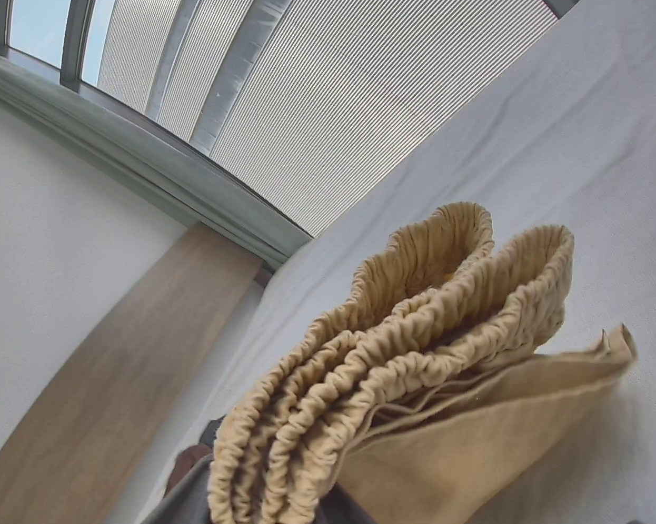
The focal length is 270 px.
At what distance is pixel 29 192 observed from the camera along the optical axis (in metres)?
0.791

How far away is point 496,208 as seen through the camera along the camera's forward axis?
35.4cm

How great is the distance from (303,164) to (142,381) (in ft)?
3.398

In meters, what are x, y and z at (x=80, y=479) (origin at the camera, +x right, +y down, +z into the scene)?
(-0.677, 0.606, 0.404)

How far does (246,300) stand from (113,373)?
0.642 metres

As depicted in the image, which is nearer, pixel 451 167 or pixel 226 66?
pixel 451 167

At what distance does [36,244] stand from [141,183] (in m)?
0.571

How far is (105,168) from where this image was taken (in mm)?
1096

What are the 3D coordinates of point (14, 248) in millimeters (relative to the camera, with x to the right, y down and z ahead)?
(-1218, -129, 643)

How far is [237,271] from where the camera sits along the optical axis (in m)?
1.207

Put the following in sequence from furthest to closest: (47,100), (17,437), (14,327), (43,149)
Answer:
(43,149)
(47,100)
(14,327)
(17,437)

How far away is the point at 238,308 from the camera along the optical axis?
113.0 cm

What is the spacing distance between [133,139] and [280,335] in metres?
1.084

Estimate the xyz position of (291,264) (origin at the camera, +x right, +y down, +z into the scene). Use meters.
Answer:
(-0.155, 0.009, 1.181)

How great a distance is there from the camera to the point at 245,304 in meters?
1.164

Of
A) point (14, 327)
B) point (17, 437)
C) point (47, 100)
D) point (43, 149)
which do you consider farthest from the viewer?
point (43, 149)

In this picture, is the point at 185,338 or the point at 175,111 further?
the point at 175,111

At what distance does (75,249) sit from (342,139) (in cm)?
116.7

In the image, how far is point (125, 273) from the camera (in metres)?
0.920

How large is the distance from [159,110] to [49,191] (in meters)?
0.665

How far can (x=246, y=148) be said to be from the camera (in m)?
1.135

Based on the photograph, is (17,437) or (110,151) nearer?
(17,437)

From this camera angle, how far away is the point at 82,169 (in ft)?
3.441
